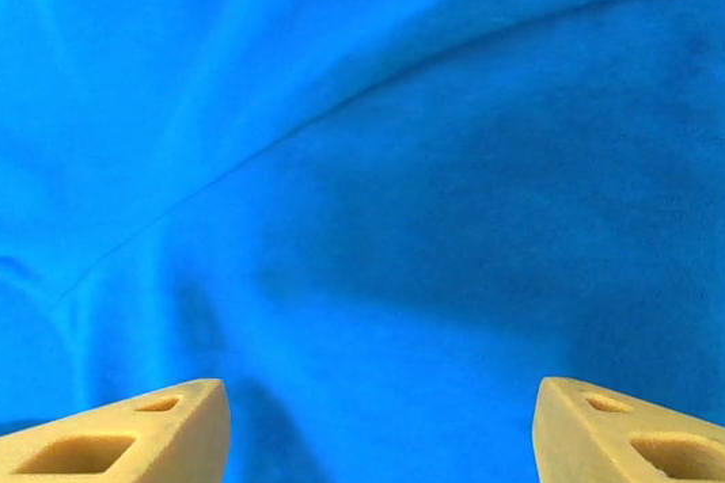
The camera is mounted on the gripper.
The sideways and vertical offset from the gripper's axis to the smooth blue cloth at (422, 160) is 0.9 centimetres to the right and 2.8 centimetres up.
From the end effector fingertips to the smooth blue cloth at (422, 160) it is 5.4 centimetres.
